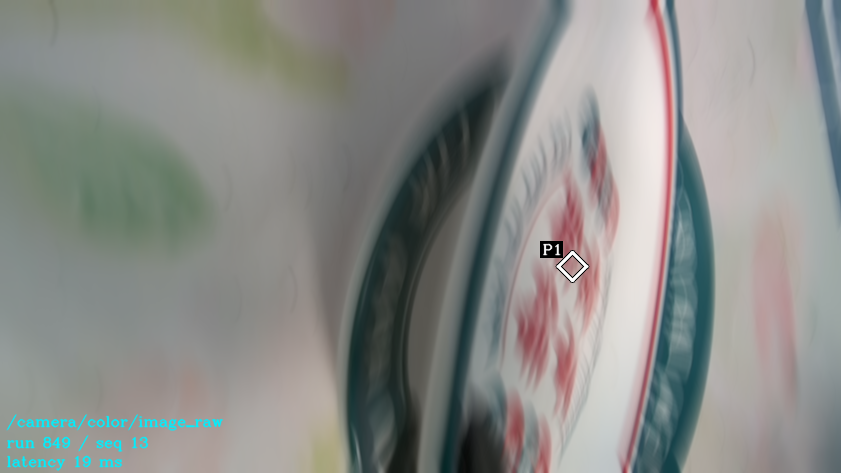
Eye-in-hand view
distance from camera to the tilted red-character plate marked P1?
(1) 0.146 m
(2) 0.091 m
(1) 0.146 m
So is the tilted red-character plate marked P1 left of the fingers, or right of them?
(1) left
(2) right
(2) right
